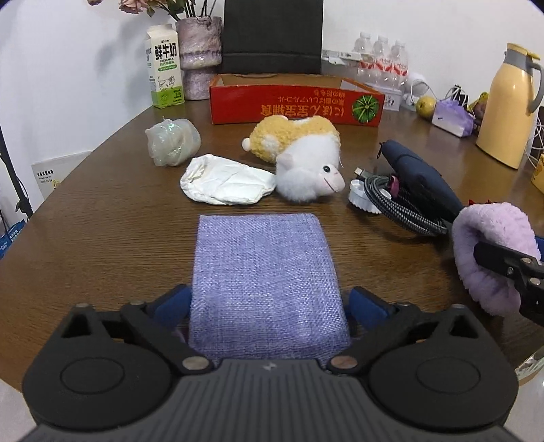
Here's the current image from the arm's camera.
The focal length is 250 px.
Along the camera's viewing axis, the spot at pixel <288, 107> is 414 mm out.
From where the picture was taken, the spot at pixel <416, 279> is about 168 mm away.
Measured from the camera, the spot at pixel <270, 279> is 164 mm away.
